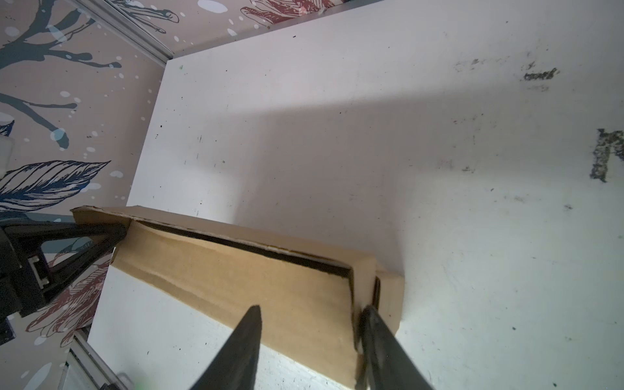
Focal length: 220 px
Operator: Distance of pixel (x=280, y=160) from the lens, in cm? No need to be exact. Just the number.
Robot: 37
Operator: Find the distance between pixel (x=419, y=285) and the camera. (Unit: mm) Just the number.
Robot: 245
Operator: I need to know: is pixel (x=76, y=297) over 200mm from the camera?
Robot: yes
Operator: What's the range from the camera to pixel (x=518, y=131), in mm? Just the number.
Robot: 231
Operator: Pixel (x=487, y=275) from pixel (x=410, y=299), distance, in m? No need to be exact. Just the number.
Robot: 0.08
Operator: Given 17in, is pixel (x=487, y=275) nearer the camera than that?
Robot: yes
